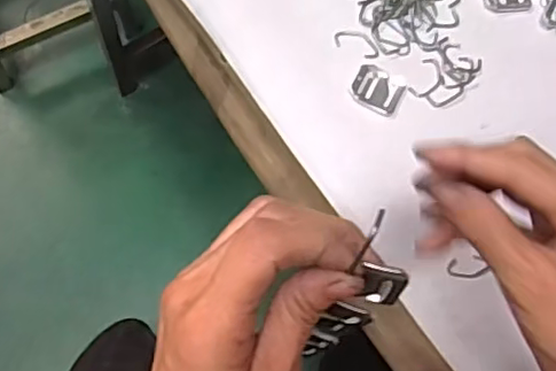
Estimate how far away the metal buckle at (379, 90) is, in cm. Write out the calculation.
Edge pixels: (355, 77), (401, 102)
Physical size ≈ 3.7 cm
Apparent size = √((401 − 355)² + (102 − 77)²) = 52 px
Focal length ≈ 680 px
Distance from the camera = focal length × physical size / apparent size = 680 × 3.7 / 52 = 48.4 cm
